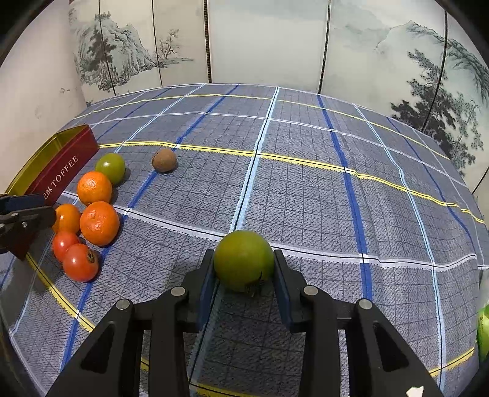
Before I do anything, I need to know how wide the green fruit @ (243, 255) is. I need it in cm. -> 3.4 cm
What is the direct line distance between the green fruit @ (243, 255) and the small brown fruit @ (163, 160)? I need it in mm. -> 137 mm
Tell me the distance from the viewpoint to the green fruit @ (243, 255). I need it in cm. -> 9.4 cm
